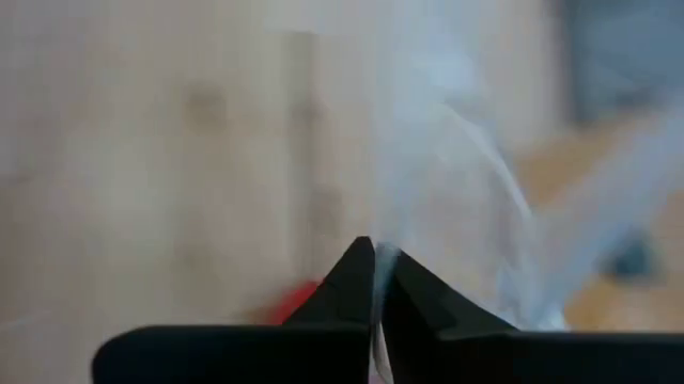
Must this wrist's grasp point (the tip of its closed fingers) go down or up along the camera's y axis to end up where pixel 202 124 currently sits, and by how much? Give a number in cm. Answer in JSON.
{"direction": "up", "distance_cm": 5.5}

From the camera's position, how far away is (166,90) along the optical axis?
0.569 feet

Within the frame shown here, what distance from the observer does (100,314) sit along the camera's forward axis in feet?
0.483

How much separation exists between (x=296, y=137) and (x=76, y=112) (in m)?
0.108

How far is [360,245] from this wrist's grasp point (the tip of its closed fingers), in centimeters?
1.2

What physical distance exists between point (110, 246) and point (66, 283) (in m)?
0.021

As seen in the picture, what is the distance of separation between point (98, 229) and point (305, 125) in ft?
0.399

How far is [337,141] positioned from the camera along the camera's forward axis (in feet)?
0.750

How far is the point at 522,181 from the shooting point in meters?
0.333

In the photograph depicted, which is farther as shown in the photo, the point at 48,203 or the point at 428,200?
the point at 428,200

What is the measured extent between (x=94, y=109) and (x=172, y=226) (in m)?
0.063

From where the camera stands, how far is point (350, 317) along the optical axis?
6.0 centimetres

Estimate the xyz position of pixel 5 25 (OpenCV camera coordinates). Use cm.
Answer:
(-14.0, -7.0, 14.2)

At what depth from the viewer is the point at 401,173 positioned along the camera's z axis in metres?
0.258

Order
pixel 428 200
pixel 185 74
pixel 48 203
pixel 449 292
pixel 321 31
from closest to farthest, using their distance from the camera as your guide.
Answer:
pixel 449 292
pixel 48 203
pixel 185 74
pixel 321 31
pixel 428 200

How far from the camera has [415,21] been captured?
289mm

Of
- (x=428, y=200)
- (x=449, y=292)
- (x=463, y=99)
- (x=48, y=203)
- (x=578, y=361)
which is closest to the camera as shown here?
(x=578, y=361)

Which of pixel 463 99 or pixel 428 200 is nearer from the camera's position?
pixel 428 200

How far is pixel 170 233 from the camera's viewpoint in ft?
0.545

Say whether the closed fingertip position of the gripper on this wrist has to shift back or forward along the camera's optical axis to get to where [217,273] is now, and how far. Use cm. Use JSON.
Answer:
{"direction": "forward", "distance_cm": 6.7}

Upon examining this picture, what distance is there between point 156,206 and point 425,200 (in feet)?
0.610

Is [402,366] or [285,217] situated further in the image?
[285,217]

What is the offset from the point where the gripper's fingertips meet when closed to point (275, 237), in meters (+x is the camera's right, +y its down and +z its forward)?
(-0.050, 0.007, 0.087)

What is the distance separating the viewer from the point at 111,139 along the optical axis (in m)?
0.157

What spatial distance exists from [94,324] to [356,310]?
5.58 inches

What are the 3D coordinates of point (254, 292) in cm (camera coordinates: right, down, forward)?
(-4.9, 5.4, 18.6)

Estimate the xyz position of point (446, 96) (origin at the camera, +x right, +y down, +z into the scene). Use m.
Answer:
(0.088, -0.084, 0.299)
